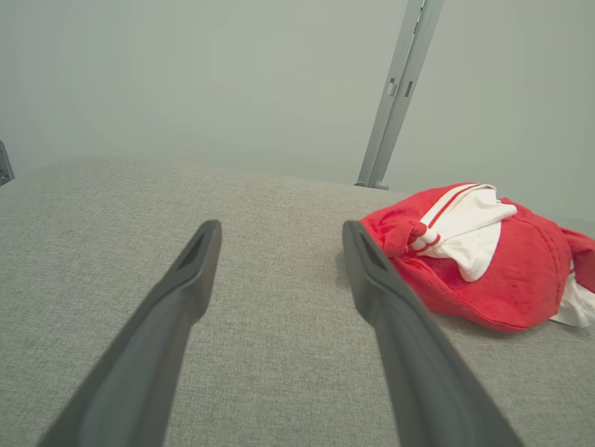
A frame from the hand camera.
Input: How far into the scene is pixel (38, 217), counting from the camera? Reply in plain English.
Output: In this image, the depth of pixel (38, 217) is roughly 28.8 centimetres.
Input: Range to pixel (304, 230)? Reply in plain English.
Output: The range from the camera to pixel (304, 230) is 33.9 centimetres.
Input: dist pixel (503, 213) to pixel (304, 230)? Reply in plain English.
Output: The direct distance between pixel (503, 213) and pixel (304, 230) works out to 19.4 centimetres.
Input: Camera distance of pixel (88, 243)? Reply in plain English.
Output: The estimated depth of pixel (88, 243) from the camera is 26.8 centimetres.
Input: Tell me the distance from the viewpoint to pixel (503, 213). Reply in plain English.
Output: The estimated depth of pixel (503, 213) from the camera is 30.3 centimetres.
Input: Could you estimate how far pixel (240, 338) is from the camera? Reply in plain English.
Output: Seen from the camera, pixel (240, 338) lies at a depth of 21.8 centimetres.
